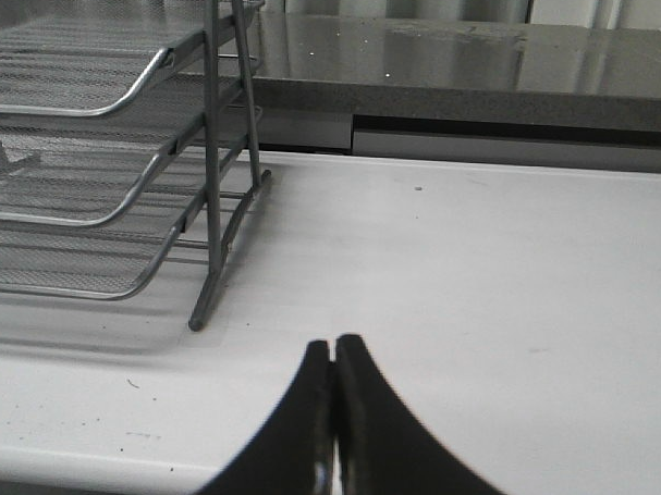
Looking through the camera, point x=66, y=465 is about 29.7 cm away.
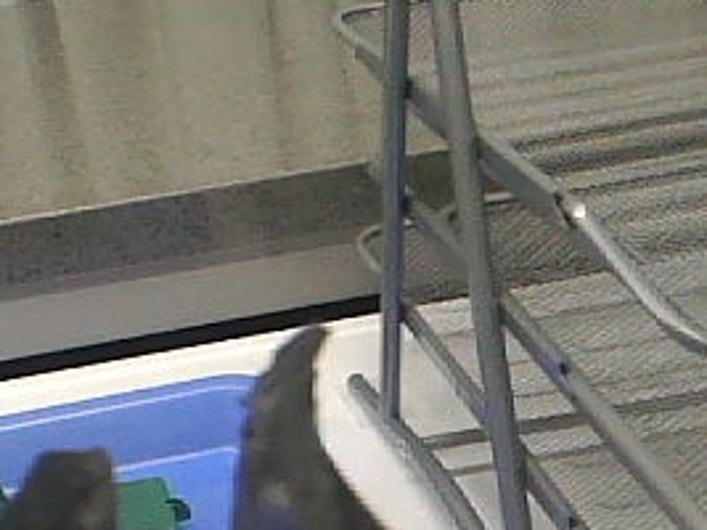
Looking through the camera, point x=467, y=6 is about 66.8 cm away.
